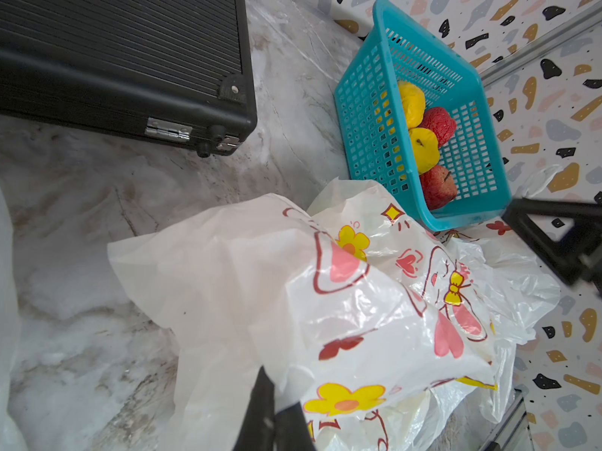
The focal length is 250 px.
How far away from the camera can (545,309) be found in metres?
0.324

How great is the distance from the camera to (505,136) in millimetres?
682

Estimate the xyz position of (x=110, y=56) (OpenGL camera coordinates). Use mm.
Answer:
(-118, 98, -148)

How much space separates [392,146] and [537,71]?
596mm

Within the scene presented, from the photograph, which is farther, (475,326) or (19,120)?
(475,326)

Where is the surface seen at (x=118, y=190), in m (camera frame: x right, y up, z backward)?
(-0.144, 0.026, -0.187)

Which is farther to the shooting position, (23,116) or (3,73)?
(23,116)

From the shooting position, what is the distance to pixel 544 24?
0.576 meters

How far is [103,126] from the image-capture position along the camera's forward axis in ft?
0.583

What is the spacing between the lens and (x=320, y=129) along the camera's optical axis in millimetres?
356

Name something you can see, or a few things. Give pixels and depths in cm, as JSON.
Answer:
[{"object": "black case", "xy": [84, 58], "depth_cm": 13.9}]

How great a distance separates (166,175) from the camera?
213 millimetres

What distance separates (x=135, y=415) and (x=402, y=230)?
9.37 inches

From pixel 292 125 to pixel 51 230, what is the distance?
0.261 metres

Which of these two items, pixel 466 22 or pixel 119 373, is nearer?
pixel 119 373

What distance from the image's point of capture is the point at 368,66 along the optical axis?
1.055 ft

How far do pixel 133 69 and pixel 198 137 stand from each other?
61 millimetres

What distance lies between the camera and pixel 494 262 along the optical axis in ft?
1.160
